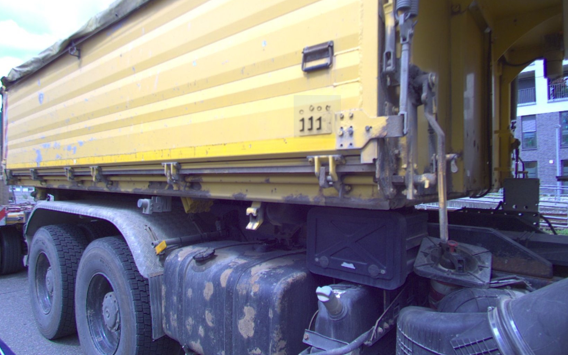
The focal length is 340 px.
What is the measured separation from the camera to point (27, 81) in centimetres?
332

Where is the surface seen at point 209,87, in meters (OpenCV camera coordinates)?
(-0.41, -0.48, 1.87)

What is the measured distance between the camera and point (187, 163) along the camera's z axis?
63.0 inches

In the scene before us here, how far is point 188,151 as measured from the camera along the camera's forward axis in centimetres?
191

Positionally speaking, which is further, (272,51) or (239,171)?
(239,171)

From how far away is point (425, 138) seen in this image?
1045mm

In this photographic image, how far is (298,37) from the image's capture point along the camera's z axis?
131 centimetres

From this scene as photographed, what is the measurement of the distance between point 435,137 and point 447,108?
0.12 metres

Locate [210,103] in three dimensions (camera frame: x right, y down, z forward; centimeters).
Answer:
(-41, -40, 189)

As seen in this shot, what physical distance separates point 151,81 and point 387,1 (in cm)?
111

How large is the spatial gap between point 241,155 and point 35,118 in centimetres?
280

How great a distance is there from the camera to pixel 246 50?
1.42m

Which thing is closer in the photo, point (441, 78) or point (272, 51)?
point (441, 78)

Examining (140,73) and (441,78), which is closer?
(441,78)

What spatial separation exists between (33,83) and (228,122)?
2612 millimetres

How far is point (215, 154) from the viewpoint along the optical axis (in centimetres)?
189

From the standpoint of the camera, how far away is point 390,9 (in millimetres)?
1067

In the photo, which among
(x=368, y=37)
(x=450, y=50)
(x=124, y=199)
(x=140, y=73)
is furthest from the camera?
(x=124, y=199)

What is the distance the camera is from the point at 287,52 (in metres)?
1.35

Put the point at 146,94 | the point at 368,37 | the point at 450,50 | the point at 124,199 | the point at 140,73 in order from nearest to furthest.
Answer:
the point at 368,37
the point at 450,50
the point at 146,94
the point at 140,73
the point at 124,199

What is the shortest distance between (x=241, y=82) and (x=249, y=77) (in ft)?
1.22

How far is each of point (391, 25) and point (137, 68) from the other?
1241 millimetres

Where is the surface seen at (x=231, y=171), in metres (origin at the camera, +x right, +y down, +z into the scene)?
(-0.24, -0.03, 1.57)
